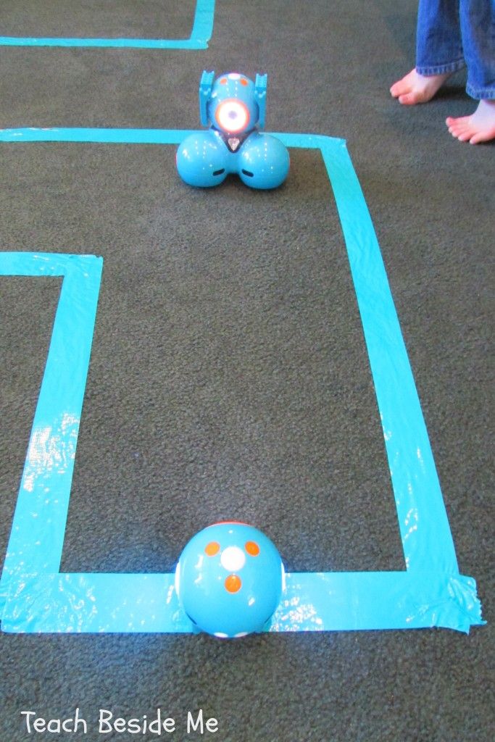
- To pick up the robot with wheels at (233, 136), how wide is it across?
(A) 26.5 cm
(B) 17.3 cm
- (B) 17.3 cm
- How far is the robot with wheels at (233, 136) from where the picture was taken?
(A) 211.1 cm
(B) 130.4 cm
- (B) 130.4 cm
